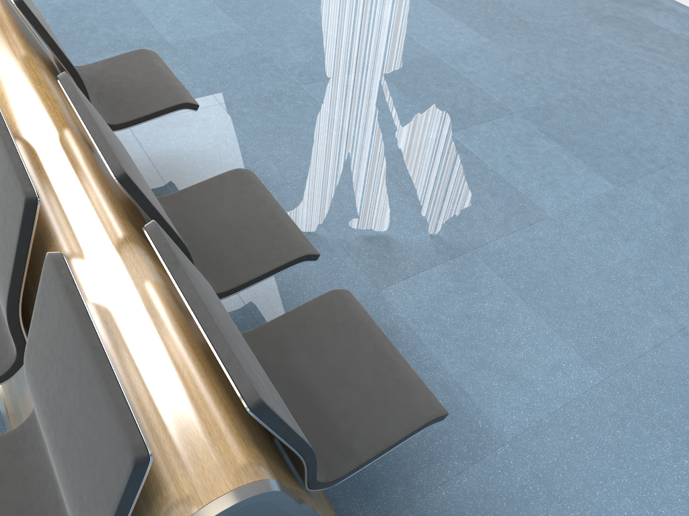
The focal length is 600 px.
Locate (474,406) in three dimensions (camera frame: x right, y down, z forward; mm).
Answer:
(442, 504, 2027)

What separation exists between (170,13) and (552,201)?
2.68 m

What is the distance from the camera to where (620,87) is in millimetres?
3754

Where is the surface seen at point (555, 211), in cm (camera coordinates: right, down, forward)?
(99, -22, 281)

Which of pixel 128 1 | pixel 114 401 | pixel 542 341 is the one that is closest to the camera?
pixel 114 401

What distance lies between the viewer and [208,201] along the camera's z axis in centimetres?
203

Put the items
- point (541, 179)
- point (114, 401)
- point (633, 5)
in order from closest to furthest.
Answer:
point (114, 401) < point (541, 179) < point (633, 5)

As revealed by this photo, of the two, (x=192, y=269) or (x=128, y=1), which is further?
(x=128, y=1)

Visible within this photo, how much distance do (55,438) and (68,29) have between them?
10.3 feet

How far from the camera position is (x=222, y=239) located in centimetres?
191

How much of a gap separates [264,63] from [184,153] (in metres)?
0.98

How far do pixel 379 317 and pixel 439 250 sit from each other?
0.47m

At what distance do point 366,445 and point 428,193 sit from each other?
125cm

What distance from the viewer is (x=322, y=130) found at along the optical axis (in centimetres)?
218

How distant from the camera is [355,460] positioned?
1440 millimetres

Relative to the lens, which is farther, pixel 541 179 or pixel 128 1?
pixel 128 1

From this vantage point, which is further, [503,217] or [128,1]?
[128,1]

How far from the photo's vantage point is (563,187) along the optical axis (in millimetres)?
2948

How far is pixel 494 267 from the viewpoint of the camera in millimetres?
2508

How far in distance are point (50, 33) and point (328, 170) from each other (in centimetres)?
107

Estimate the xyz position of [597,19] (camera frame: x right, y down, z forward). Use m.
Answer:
(1.90, -1.80, 4.48)

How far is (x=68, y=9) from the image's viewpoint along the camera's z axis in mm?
3740

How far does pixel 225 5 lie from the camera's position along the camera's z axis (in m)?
4.00
